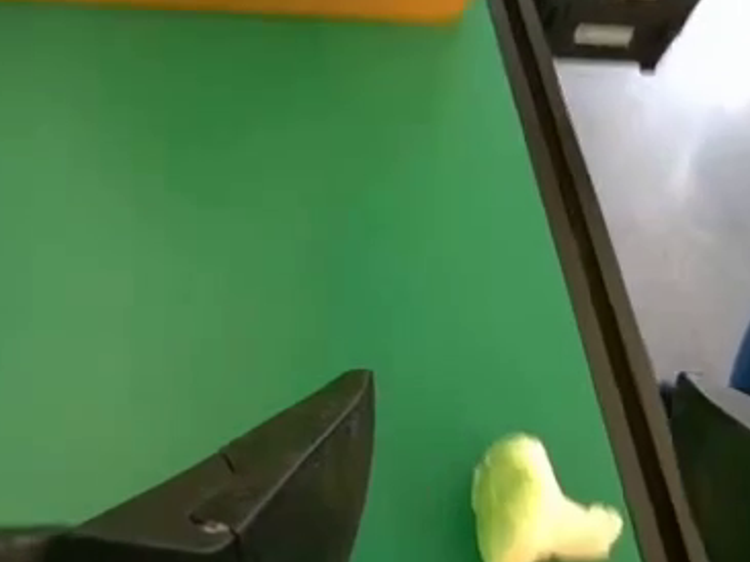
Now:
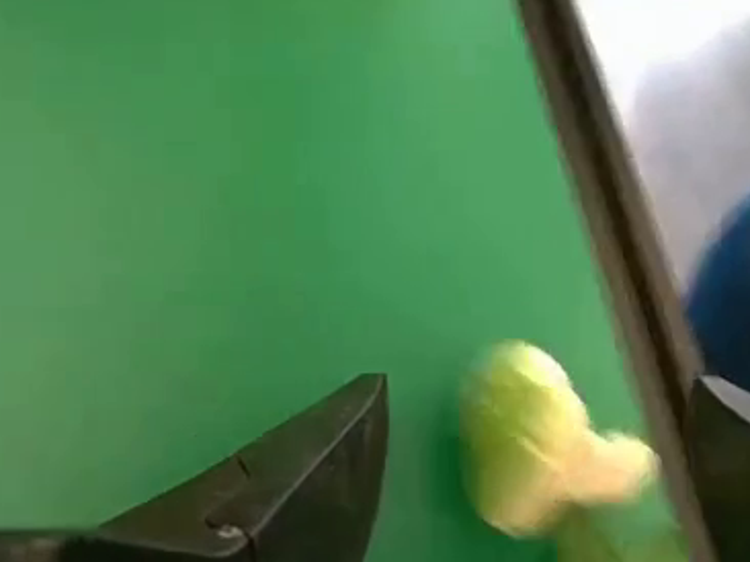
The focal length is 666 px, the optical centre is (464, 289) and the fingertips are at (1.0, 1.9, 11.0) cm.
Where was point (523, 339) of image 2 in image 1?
[524, 430]
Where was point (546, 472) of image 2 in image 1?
[533, 533]
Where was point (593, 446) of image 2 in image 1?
[575, 516]
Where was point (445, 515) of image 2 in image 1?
out of view
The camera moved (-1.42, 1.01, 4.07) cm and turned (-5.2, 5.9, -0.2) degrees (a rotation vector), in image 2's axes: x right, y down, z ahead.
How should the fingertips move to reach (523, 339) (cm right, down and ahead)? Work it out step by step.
Same point in image 1: (524, 430)
Lens distortion: small
Corrected for the turn = (524, 430) rotated by (5.2, -5.9, 0.2) degrees = (454, 367)
Disparity in x = 454 - 523 = -69 px
Pixels from centre = 454 - 464 = -10 px
Depth = (focal length * move right - pixels from centre * move ahead) / disparity = (666 * (-1.42) - (-10) * 4.07) / (-69) = (-945.72 - (-40.7)) / (-69) = -905.02 / (-69) = 13.1 cm
Right of the camera = (x - centre x) * depth / focal length = (523 - 464) * 13.1 / 666 = 1.2 cm
Down from the camera = (y - centre y) * depth / focal length = (339 - 289) * 13.1 / 666 = 1.0 cm
Offset = (right, down, depth) - fingertips = (1.2, 1.0, 13.1) - (1.0, 1.9, 11.0) = (0.2, -0.9, 2.1) cm
If I closed now, would that point be between the fingertips? no
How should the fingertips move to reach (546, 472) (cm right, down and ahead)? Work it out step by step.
Same point in image 1: (533, 533)
Lens distortion: small
Corrected for the turn = (533, 533) rotated by (5.2, -5.9, 0.2) degrees = (462, 465)
Disparity in x = 462 - 546 = -84 px
Pixels from centre = 462 - 464 = -2 px
Depth = (focal length * move right - pixels from centre * move ahead) / disparity = (666 * (-1.42) - (-2) * 4.07) / (-84) = (-945.72 - (-8.14)) / (-84) = -937.58 / (-84) = 11.2 cm
Right of the camera = (x - centre x) * depth / focal length = (546 - 464) * 11.2 / 666 = 1.4 cm
Down from the camera = (y - centre y) * depth / focal length = (472 - 289) * 11.2 / 666 = 3.1 cm
Offset = (right, down, depth) - fingertips = (1.4, 3.1, 11.2) - (1.0, 1.9, 11.0) = (0.4, 1.2, 0.2) cm
If I closed now, would that point be between the fingertips? maybe
